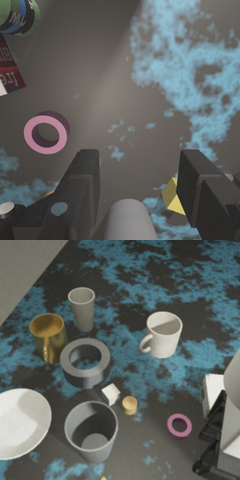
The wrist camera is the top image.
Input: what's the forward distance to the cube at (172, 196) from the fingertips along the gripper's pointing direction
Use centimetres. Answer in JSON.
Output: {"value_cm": 12.0}
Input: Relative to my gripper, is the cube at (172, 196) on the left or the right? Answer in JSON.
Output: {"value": "right"}
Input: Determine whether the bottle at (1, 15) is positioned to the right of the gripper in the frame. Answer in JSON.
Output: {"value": false}
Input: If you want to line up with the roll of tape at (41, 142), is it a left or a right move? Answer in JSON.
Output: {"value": "left"}
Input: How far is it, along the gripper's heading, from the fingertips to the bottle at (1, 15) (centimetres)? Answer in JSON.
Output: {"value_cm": 6.8}
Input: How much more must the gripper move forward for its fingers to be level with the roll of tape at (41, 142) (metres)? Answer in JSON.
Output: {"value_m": 0.128}
